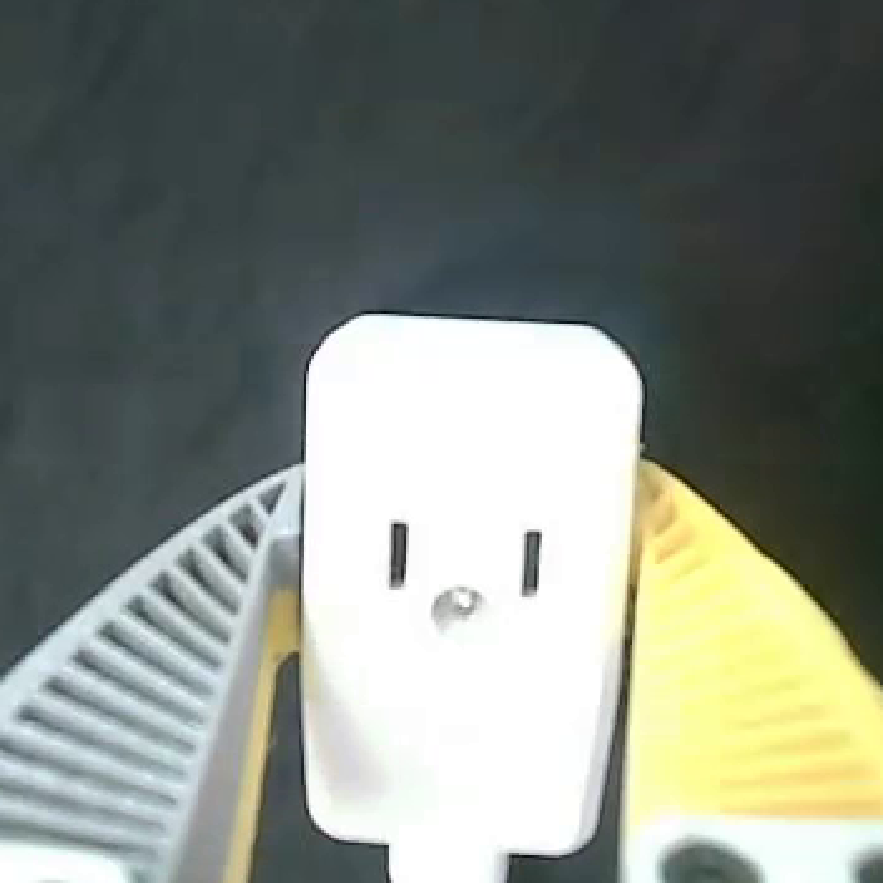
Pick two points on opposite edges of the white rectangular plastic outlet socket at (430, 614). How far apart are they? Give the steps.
Real size: about 3.0 cm
Edges: (302, 609), (626, 622)
Size in pixels = sqrt((626 - 302)^2 + (622 - 609)^2) = 324 px
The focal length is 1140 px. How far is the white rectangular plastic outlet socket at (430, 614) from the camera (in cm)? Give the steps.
Distance = focal length * real size / size in pixels = 1140 * 3.0 / 324 = 10.6 cm
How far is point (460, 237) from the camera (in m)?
0.119
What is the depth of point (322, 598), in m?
0.106
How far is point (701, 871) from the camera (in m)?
0.076
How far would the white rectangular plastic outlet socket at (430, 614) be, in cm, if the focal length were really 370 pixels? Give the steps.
Distance = focal length * real size / size in pixels = 370 * 3.0 / 324 = 3.4 cm
